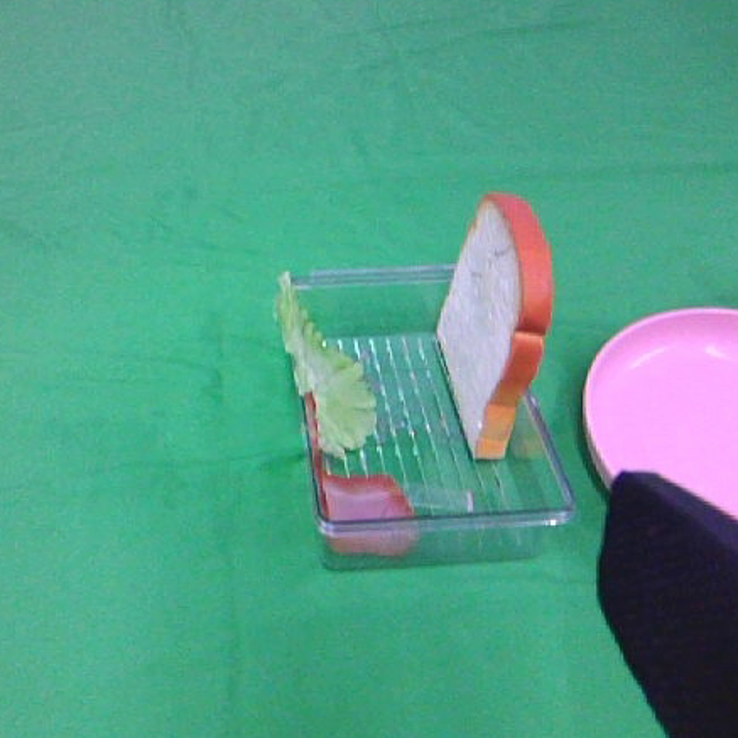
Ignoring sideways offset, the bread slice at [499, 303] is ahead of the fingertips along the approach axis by 327 millimetres.
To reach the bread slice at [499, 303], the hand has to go right.
